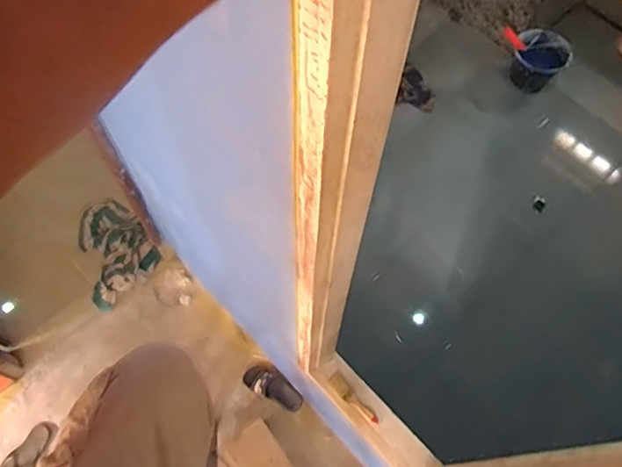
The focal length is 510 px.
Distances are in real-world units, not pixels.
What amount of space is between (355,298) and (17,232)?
1542 mm

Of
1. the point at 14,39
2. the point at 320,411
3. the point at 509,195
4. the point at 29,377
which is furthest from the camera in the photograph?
the point at 509,195

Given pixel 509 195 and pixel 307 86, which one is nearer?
pixel 307 86

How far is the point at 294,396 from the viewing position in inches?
75.56

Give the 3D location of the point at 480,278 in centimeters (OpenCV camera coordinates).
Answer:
(77.7, 20.7, 234.6)

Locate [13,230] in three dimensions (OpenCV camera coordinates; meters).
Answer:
(-1.227, -0.013, 2.117)

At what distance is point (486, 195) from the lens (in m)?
2.459

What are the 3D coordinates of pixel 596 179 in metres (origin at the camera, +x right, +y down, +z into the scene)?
(1.289, -0.244, 2.320)

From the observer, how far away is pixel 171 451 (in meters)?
0.642

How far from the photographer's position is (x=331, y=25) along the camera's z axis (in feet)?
1.292

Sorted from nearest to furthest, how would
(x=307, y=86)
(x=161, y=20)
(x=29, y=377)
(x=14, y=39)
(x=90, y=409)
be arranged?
1. (x=14, y=39)
2. (x=161, y=20)
3. (x=307, y=86)
4. (x=90, y=409)
5. (x=29, y=377)

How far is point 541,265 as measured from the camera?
7.323 ft

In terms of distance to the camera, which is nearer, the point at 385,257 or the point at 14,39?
the point at 14,39

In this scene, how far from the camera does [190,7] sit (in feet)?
0.973

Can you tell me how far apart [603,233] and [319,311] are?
5.613ft

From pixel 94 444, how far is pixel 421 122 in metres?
2.306

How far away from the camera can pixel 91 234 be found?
2.138 m

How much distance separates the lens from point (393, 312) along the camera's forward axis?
2487 mm

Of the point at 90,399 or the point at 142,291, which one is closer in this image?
the point at 90,399

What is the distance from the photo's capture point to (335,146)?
1.767 ft

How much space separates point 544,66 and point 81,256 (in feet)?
7.592

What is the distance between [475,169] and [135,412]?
2178 mm

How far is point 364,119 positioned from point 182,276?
5.730ft
